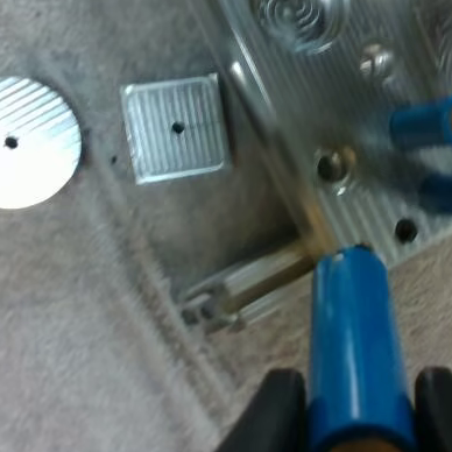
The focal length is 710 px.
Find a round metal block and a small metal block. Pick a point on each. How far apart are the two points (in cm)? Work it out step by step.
Round metal block: pixel (12, 141), depth ≈ 27.4 cm
Small metal block: pixel (177, 134), depth ≈ 29.3 cm
Offset across the image ≈ 6.0 cm
Depth offset = 29.3 − 27.4 = 1.9 cm
Straight-line distance = √(offset across the image² + depth offset²) = √(6.0² + 1.9²) = 6.3 cm
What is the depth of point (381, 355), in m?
0.111
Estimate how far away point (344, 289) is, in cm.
13.2
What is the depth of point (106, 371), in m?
0.317
